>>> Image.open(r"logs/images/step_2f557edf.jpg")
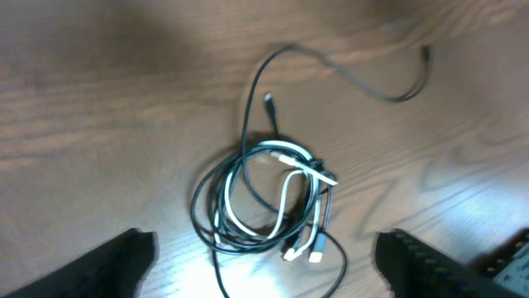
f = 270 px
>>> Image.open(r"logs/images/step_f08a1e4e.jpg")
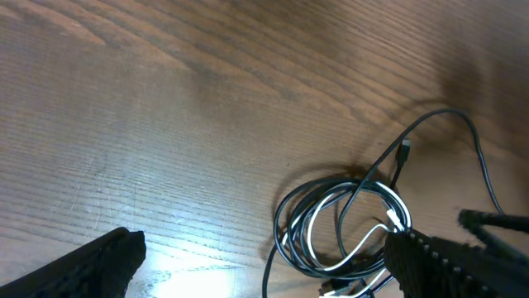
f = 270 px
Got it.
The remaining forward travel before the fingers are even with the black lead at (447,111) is 0.237m.
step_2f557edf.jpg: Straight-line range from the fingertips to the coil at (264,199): 0.235m.
